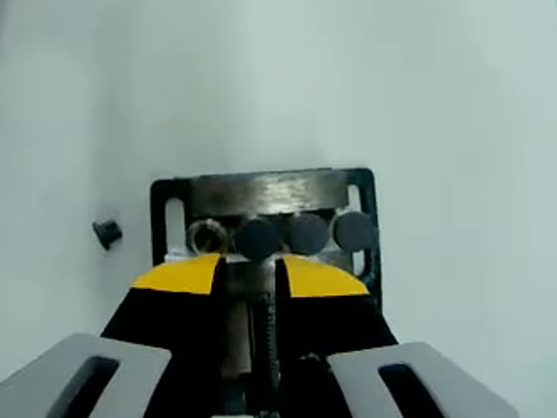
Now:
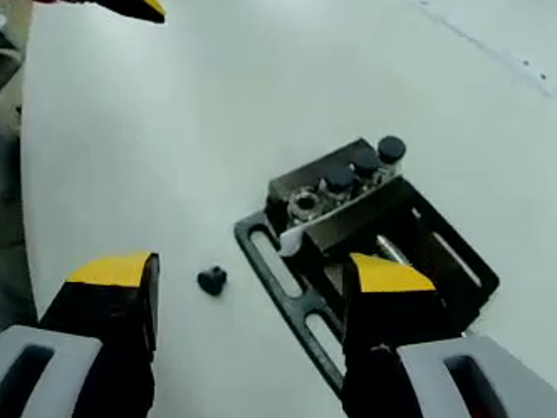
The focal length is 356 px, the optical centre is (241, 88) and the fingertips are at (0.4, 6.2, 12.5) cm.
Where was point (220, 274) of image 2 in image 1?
[115, 232]
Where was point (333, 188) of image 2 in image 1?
[243, 247]
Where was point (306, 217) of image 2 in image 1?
[197, 254]
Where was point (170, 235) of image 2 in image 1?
[89, 164]
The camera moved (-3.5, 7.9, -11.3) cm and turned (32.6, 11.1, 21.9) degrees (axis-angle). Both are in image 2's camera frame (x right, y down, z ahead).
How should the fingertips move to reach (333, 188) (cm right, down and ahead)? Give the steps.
Match in image 1: (243, 247)
Lens distortion: large, but it has little effect on this depth
With the camera's turn undone = (243, 247) rotated by (-32.6, -11.1, -21.9) degrees = (306, 613)
Shift in y = 613 − 188 = 425 px
Pixels from centre = 613 − 88 = 525 px
Depth = (focal length × move down − pixels from centre × move ahead) ÷ shift = (356 × 7.9 − 525 × (-11.3)) ÷ 425 = (2812.4 − (-5932.5)) ÷ 425 = 8744.9 ÷ 425 = 20.6 cm
Right of the camera ≈ 5.6 cm
Down from the camera ≈ 6.1 cm
Offset = (right, down, depth) − fingertips = (5.6, 6.1, 20.6) − (0.4, 6.2, 12.5) = (5.2, -0.1, 8.1) cm
Would closing now pinch that exact spot? no
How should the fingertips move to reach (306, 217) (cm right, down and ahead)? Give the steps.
Match in image 1: (197, 254)
Lens distortion: large, but it has little effect on this depth
With the camera's turn undone = (197, 254) rotated by (-32.6, -11.1, -21.9) degrees = (242, 690)
Shift in y = 690 − 217 = 473 px
Pixels from centre = 690 − 88 = 602 px
Depth = (focal length × move down − pixels from centre × move ahead) ÷ shift = (356 × 7.9 − 602 × (-11.3)) ÷ 473 = (2812.4 − (-6802.6)) ÷ 473 = 9615 ÷ 473 = 20.3 cm
Right of the camera ≈ 3.9 cm
Down from the camera ≈ 7.8 cm
Offset = (right, down, depth) − fingertips = (3.9, 7.8, 20.3) − (0.4, 6.2, 12.5) = (3.5, 1.6, 7.8) cm
Would closing now pinch that exact spot? no
